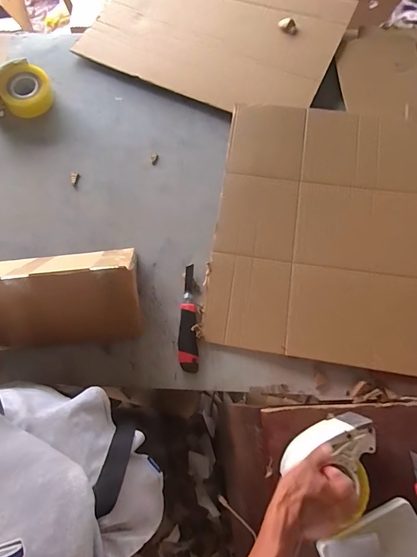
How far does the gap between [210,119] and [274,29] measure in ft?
1.022

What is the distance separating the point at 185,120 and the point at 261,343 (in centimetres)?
56.0

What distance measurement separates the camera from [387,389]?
73.3 cm

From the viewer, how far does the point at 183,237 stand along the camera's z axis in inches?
31.48

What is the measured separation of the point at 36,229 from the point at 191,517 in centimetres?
112.0

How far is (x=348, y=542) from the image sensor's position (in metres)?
0.575

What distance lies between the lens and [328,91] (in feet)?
2.922

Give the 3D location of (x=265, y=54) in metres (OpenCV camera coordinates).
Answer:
(0.149, -0.608, 0.984)

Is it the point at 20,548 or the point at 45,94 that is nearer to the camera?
the point at 20,548

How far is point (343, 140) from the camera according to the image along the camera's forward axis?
879 millimetres

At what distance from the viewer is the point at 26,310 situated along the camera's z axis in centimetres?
63.6

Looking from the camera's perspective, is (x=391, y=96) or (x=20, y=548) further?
(x=391, y=96)

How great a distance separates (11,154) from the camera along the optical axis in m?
0.829

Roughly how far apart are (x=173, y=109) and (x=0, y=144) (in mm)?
440

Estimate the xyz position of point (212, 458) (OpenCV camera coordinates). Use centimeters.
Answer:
(0.7, 64.9, 130.5)

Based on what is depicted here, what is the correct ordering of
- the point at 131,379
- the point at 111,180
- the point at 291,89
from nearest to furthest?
1. the point at 131,379
2. the point at 111,180
3. the point at 291,89

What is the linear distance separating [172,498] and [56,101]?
1.327 meters

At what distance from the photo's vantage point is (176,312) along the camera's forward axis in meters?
0.745

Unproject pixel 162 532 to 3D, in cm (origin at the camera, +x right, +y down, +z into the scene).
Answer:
(-16.7, 87.7, 123.4)

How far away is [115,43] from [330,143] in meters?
0.652

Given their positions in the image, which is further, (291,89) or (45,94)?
(291,89)

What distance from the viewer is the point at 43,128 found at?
0.864m

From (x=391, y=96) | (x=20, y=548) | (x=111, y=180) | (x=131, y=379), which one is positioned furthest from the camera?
(x=391, y=96)
